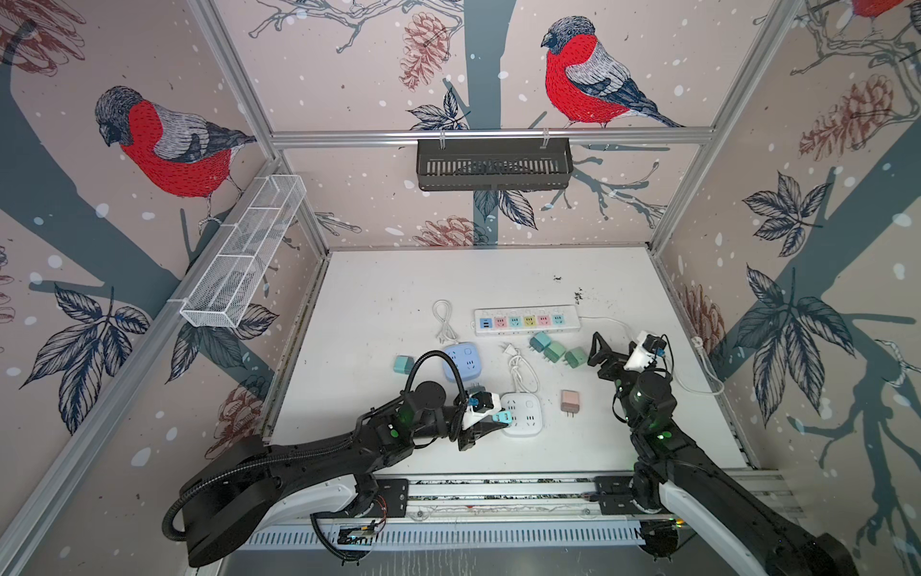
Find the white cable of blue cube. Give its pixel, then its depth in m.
(442, 308), 1.065 m
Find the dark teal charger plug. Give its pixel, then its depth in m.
(541, 340), 0.969 m
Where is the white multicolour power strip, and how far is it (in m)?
(528, 320), 1.006 m
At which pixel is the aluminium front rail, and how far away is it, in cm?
(470, 499), 76.1 cm
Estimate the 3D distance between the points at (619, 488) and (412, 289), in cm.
75.9
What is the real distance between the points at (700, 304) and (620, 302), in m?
0.215
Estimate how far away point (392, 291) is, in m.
1.125
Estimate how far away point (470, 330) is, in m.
1.015
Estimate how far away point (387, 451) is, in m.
0.585
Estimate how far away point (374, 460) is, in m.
0.572
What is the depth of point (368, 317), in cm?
105.7
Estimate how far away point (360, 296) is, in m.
1.104
